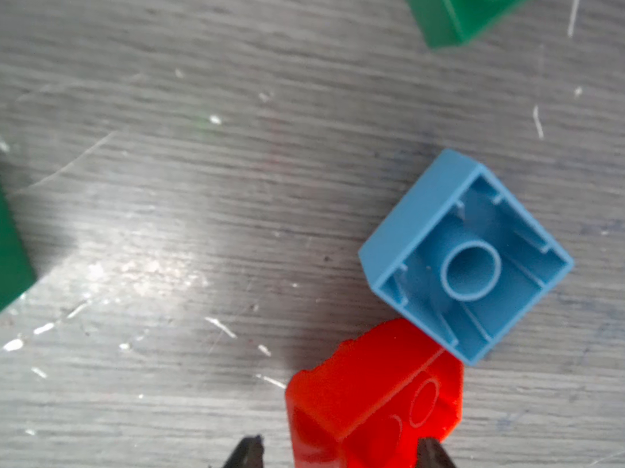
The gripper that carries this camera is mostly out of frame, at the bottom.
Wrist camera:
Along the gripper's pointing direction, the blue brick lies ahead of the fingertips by 0.5 inches.
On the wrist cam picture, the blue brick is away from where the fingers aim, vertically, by 1.8 inches up.
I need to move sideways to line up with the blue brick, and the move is 1.0 inches right.
